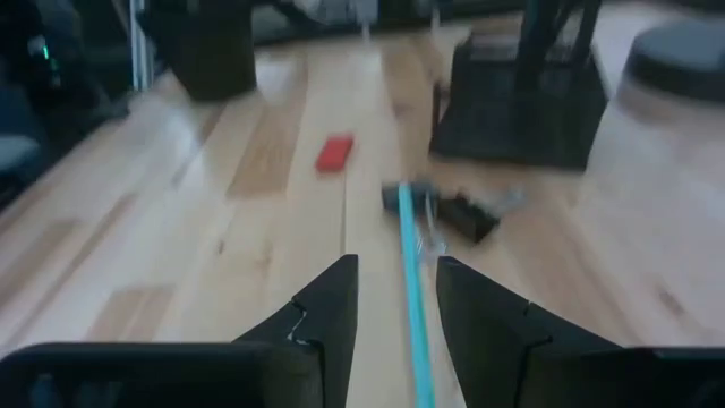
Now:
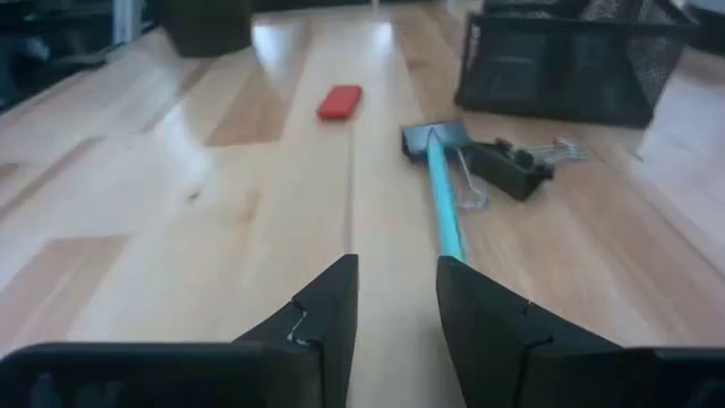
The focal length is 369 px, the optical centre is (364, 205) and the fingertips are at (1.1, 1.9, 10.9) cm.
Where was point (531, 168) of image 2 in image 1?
[481, 219]
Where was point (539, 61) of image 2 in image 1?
[502, 109]
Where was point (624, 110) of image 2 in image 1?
[564, 159]
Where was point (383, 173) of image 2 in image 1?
[369, 225]
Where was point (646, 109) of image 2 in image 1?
[582, 158]
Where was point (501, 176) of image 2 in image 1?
[460, 222]
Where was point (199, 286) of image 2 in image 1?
[233, 325]
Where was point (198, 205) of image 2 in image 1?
[225, 256]
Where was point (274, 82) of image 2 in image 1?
[278, 128]
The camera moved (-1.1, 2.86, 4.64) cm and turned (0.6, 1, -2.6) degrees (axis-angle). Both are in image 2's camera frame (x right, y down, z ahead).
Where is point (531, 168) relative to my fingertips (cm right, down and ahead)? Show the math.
Match in image 1: (481, 219)
Lens distortion: small
Corrected for the turn = (481, 219) rotated by (-0.6, -1, 2.6) degrees = (473, 228)
Disparity in y = 228 - 168 = 60 px
Pixels from centre = 228 - 205 = 23 px
Depth = (focal length * move down - pixels from centre * move ahead) / disparity = (369 * 2.86 - 23 * 4.64) / 60 = (1055.34 - 106.72) / 60 = 948.62 / 60 = 15.8 cm
Right of the camera = (x - centre x) * depth / focal length = (531 - 364) * 15.8 / 369 = 7.2 cm
Down from the camera = (y - centre y) * depth / focal length = (168 - 205) * 15.8 / 369 = -1.6 cm
From the fingertips = (right, down, depth) - fingertips = (7.2, -1.6, 15.8) - (1.1, 1.9, 10.9) = (6.1, -3.5, 4.9) cm
Between the fingers? no
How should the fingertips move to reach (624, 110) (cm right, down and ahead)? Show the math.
Match in image 1: (564, 159)
Lens distortion: small
Corrected for the turn = (564, 159) rotated by (-0.6, -1, 2.6) degrees = (557, 172)
Disparity in x = 557 - 624 = -67 px
Pixels from centre = 557 - 364 = 193 px
Depth = (focal length * move right - pixels from centre * move ahead) / disparity = (369 * (-1.1) - 193 * 4.64) / (-67) = (-405.9 - 895.52) / (-67) = -1301.42 / (-67) = 19.4 cm
Right of the camera ~ 13.9 cm
Down from the camera ~ -5.1 cm
From the fingertips = (right, down, depth) - fingertips = (13.9, -5.1, 19.4) - (1.1, 1.9, 10.9) = (12.8, -7.0, 8.5) cm
Between the fingers? no
